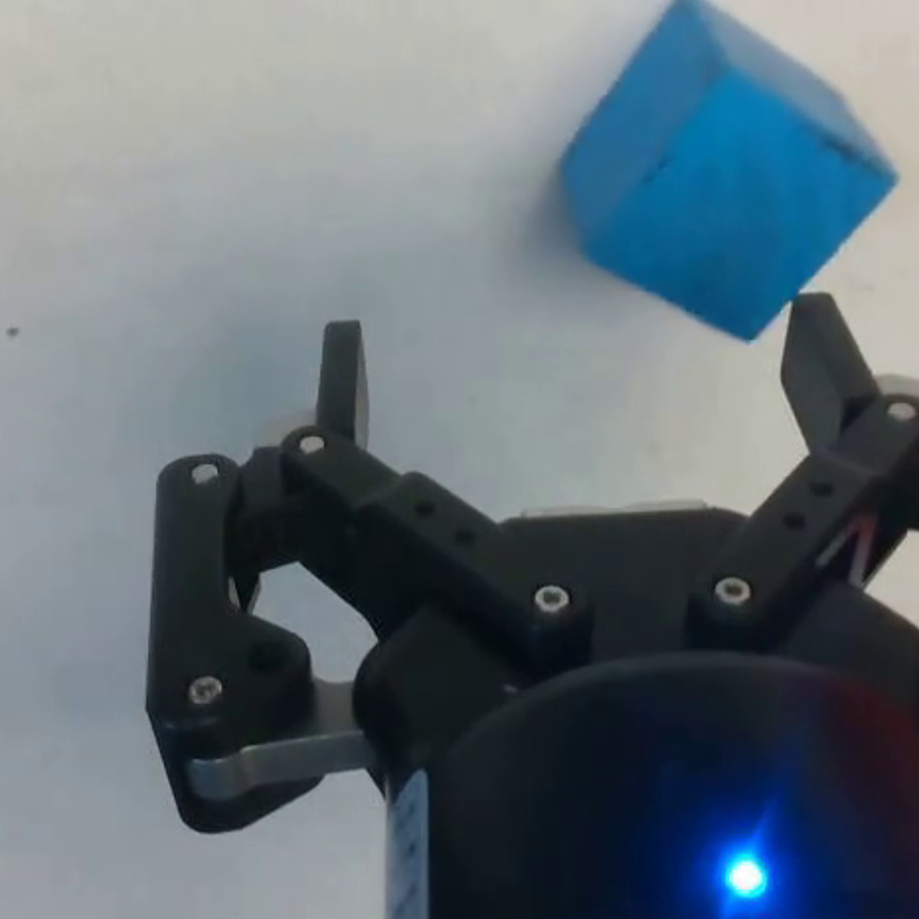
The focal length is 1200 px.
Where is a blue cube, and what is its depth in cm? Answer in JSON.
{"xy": [728, 167], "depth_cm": 24.8}
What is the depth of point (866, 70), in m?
0.292
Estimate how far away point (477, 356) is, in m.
0.342
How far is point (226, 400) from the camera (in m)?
0.350
